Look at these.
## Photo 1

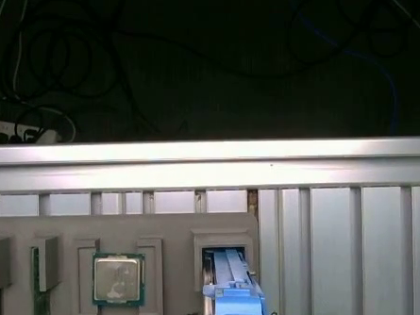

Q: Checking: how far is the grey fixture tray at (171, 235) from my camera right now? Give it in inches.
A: 10.6
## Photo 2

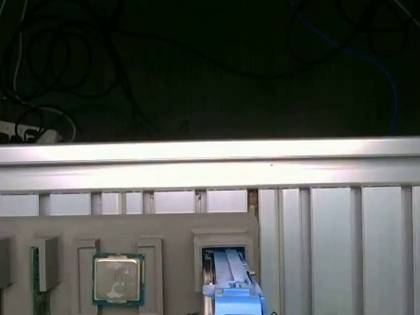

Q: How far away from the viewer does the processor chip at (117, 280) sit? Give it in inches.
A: 10.0
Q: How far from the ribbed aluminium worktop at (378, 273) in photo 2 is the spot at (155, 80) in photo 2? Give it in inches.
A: 36.5
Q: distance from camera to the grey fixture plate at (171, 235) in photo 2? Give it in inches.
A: 10.6
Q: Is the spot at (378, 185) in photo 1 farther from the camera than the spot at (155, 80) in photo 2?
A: No
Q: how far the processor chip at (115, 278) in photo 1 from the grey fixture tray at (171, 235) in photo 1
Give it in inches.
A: 1.9
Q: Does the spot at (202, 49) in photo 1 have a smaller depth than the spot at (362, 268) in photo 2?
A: No
